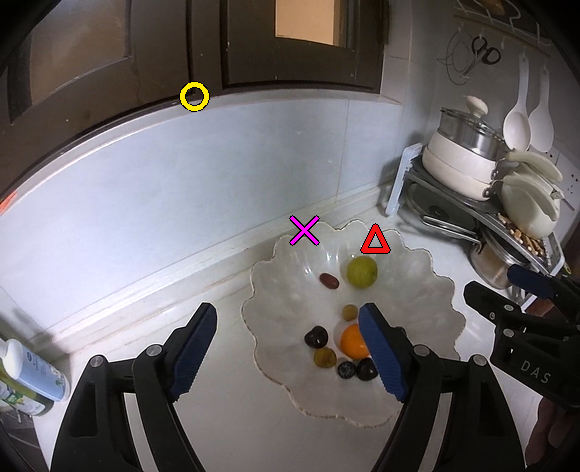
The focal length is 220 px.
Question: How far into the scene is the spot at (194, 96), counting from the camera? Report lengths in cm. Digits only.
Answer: 22.0

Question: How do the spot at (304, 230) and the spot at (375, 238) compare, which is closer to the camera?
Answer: spot at (375, 238)

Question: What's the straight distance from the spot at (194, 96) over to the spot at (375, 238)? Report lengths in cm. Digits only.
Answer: 33.6

